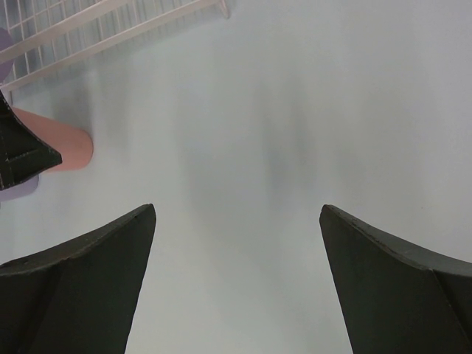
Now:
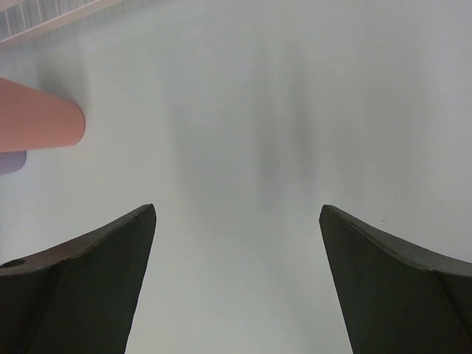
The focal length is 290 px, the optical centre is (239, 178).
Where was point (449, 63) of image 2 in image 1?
[416, 82]
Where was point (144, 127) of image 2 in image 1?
[147, 149]
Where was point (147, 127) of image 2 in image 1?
[150, 149]
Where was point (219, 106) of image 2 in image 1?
[214, 127]
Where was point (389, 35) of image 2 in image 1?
[362, 59]
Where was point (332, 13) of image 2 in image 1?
[311, 42]
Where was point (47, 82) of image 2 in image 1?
[59, 112]
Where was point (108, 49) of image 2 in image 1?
[114, 80]
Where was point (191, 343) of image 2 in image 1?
out of view
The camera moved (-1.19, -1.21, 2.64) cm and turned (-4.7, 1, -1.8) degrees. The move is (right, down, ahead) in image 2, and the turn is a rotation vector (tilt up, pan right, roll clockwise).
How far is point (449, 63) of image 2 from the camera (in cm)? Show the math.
In image 1: (416, 82)
Lens distortion: small
Corrected for the turn = (416, 82) rotated by (4.7, -1, 1.8) degrees = (418, 62)
Disparity in x = 418 − 449 = -31 px
Pixels from centre = 418 − 239 = 179 px
Depth = (focal length × move right − pixels from centre × move ahead) ÷ disparity = (290 × (-1.19) − 179 × 2.64) ÷ (-31) = (-345.1 − 472.56) ÷ (-31) = -817.66 ÷ (-31) = 26.4 cm
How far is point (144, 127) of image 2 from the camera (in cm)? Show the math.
In image 1: (147, 149)
Lens distortion: small
Corrected for the turn = (147, 149) rotated by (4.7, -1, 1.8) degrees = (142, 121)
Disparity in y = 121 − 127 = -6 px, too small to triangulate
Estimated depth ≈ 35.4 cm
